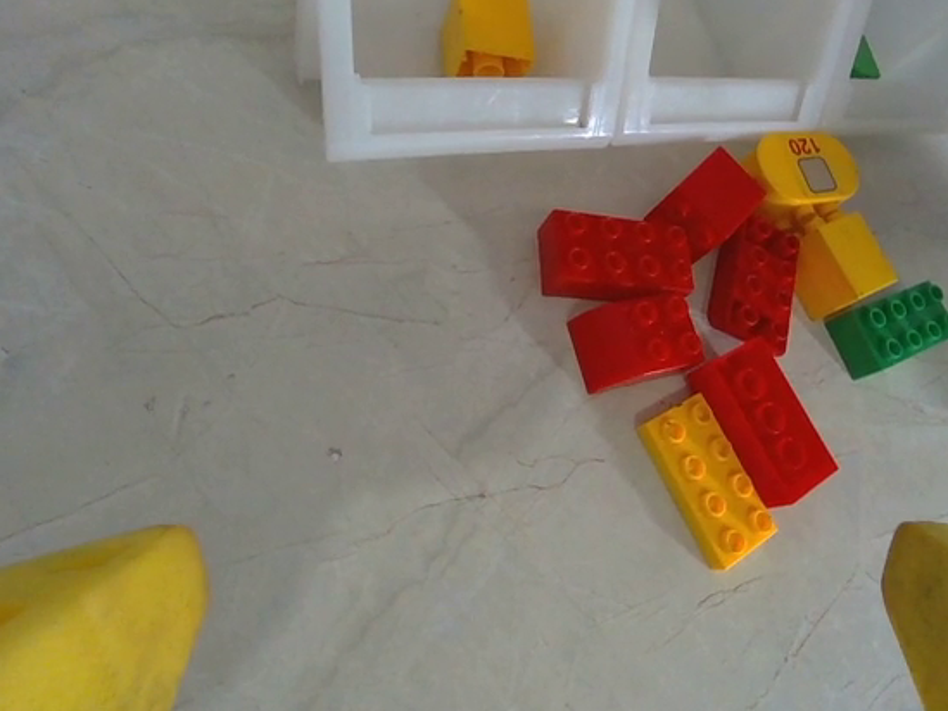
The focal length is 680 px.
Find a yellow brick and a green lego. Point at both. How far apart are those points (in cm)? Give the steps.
Yellow brick: pixel (845, 268), depth ≈ 31.3 cm
Green lego: pixel (879, 333), depth ≈ 32.2 cm
Difference across the image ≈ 3.7 cm
Depth difference = 32.2 - 31.3 = 0.9 cm
Total distance = √(difference across the image² + depth difference²) = √(3.7² + 0.9²) = 3.8 cm
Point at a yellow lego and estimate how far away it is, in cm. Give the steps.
Position in the image: (729, 520)
Opposite edges: (667, 411), (746, 552)
Size in pixels = √((746 - 667)² + (552 - 411)²) = 162 px
Physical size ≈ 6.2 cm
Distance = focal length × physical size / size in pixels = 680 × 6.2 / 162 = 26.0 cm
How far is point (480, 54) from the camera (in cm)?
28.3
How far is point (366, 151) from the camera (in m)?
0.25
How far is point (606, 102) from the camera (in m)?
0.28
